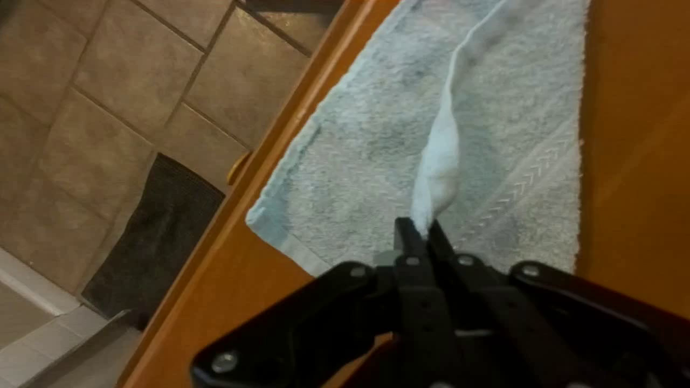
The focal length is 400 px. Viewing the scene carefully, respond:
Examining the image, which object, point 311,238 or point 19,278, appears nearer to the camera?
point 311,238

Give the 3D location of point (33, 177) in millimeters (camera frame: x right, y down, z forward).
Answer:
(-1104, -69, 1392)

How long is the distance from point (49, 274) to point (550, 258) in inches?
70.21

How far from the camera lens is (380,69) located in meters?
0.209

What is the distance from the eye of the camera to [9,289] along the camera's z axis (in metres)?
1.414

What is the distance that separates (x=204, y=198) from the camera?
4.251ft

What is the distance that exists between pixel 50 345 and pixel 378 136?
1.506 m

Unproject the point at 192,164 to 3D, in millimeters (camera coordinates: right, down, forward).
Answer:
(-502, -107, 1281)

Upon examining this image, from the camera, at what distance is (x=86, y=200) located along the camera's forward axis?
1381 mm

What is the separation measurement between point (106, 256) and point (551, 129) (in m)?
1.577

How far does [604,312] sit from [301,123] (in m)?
0.178

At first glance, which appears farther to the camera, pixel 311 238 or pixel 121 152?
pixel 121 152

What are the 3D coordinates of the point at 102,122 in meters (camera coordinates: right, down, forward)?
(-0.806, -0.245, 1.302)

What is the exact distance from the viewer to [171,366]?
27.7 cm

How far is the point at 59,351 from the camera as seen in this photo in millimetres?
1254

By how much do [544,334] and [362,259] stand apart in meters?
0.154

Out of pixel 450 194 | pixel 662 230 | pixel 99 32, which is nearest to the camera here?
pixel 450 194

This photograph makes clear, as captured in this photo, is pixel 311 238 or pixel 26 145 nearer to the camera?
pixel 311 238

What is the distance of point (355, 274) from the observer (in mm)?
119

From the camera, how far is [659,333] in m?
0.093

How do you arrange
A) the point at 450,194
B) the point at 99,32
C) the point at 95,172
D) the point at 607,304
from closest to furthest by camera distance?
the point at 607,304
the point at 450,194
the point at 99,32
the point at 95,172

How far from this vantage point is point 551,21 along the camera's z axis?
188mm

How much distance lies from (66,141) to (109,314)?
0.640 meters
